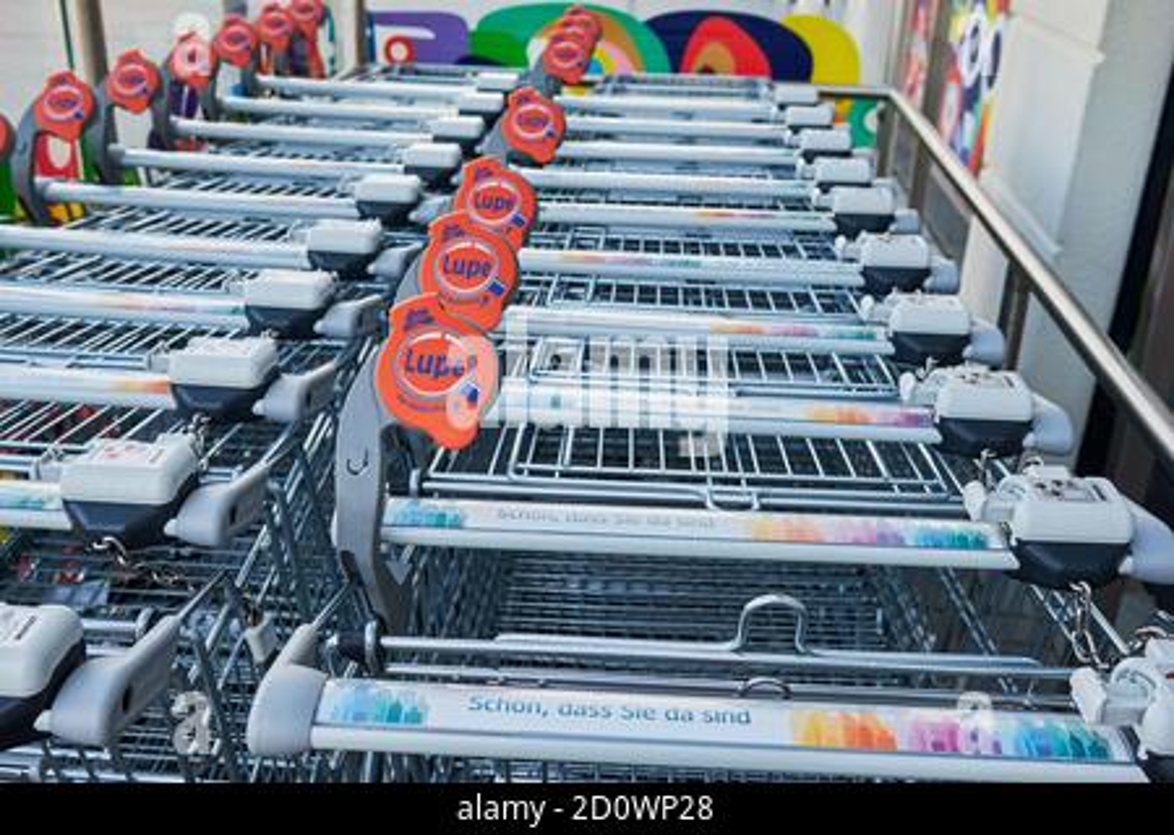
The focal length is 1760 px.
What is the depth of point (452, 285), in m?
1.447
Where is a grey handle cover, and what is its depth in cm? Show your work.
Pixel: (116, 690)
Edge pixels: (58, 737), (178, 632)
Span in pixels = √((178 - 58)² + (737 - 632)²) = 159 px
True span ≈ 9.5 cm
Distance from the camera = focal length × true span / span in pixels = 1760 × 9.5 / 159 = 105.2 cm
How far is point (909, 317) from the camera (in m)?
1.536
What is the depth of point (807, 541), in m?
1.220
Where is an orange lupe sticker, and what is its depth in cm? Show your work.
Pixel: (436, 371)
Edge pixels: (410, 298), (463, 447)
Span in pixels = √((463 - 410)² + (447 - 298)²) = 158 px
True span ≈ 11.1 cm
Distance from the camera = focal length × true span / span in pixels = 1760 × 11.1 / 158 = 123.6 cm
